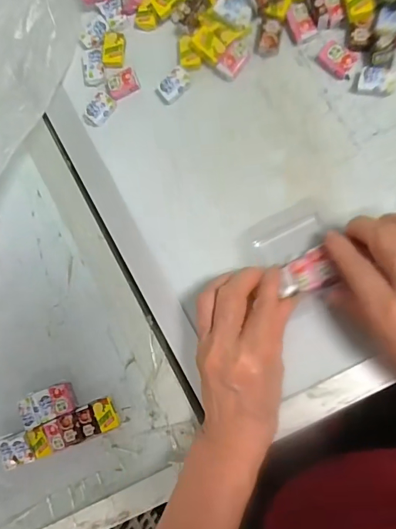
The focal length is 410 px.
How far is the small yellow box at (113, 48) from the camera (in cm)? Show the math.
Endpoints: (115, 32), (112, 68)
Real size: about 3.0 cm
Size in the image = sqrt((115 - 112)^2 + (68 - 32)^2) = 36 px
Distance = focal length * real size / size in the image = 410 * 3.0 / 36 = 34.2 cm
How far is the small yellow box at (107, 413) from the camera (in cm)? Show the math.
Endpoints: (99, 399), (112, 430)
Real size: about 2.8 cm
Size in the image = sqrt((112 - 99)^2 + (430 - 399)^2) = 34 px
Distance = focal length * real size / size in the image = 410 * 2.8 / 34 = 33.8 cm
